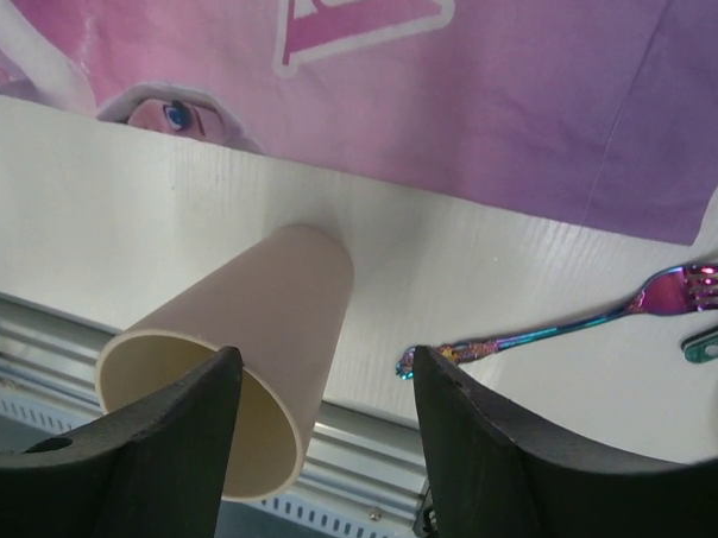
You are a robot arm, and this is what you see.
When the beige cup at pixel (x=275, y=303) and the fork at pixel (x=682, y=290) are slid together sideways, which edge of the fork at pixel (x=682, y=290) makes contact, right or left?
left

In a mirrored copy of the camera image, which side of the fork at pixel (x=682, y=290) would the beige cup at pixel (x=275, y=303) appear on: right or left?
right

